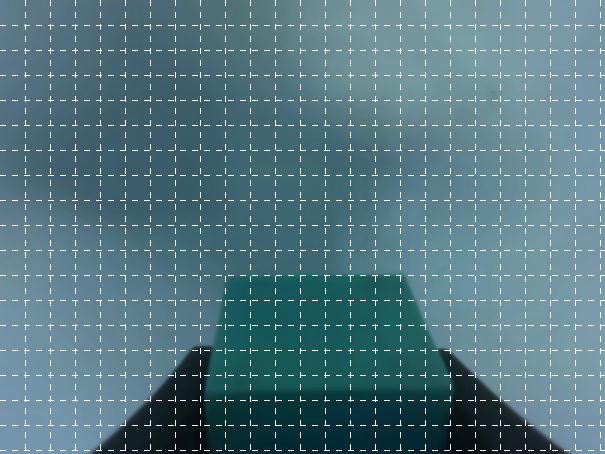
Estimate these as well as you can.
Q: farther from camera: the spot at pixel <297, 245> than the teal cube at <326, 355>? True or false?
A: True.
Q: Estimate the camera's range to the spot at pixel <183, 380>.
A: Around 3.3 inches.
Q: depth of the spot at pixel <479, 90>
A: Around 6.0 inches.
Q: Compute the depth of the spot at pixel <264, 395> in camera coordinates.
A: Around 3.3 inches.
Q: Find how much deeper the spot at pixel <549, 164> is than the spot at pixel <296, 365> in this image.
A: Around 2.9 inches.
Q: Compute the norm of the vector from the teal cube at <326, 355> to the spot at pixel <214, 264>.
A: Around 3.7 inches.
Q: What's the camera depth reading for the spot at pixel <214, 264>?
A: Around 7.0 inches.
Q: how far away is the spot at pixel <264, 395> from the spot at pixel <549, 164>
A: Around 5.2 inches.
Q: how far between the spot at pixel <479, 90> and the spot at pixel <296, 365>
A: Around 4.3 inches.
